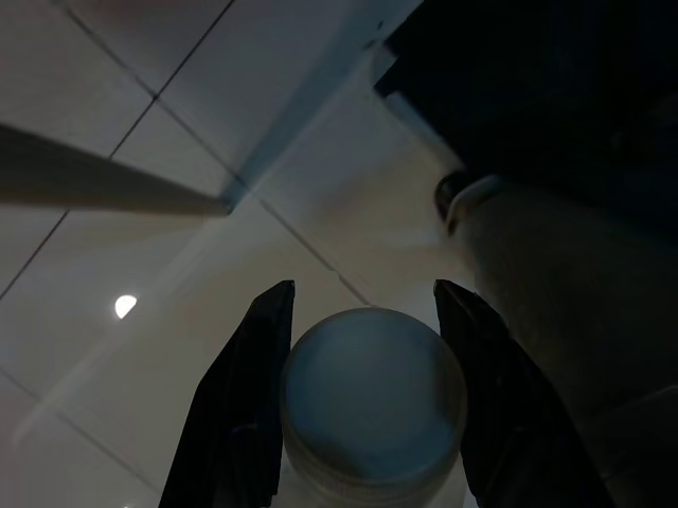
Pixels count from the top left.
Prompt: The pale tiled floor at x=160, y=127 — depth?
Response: 56.5 centimetres

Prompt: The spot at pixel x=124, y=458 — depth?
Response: 74.3 centimetres

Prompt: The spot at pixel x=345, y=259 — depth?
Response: 60.3 centimetres

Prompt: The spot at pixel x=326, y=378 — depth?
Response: 8.4 centimetres

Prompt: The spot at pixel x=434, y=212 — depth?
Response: 56.8 centimetres

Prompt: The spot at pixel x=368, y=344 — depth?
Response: 8.9 centimetres

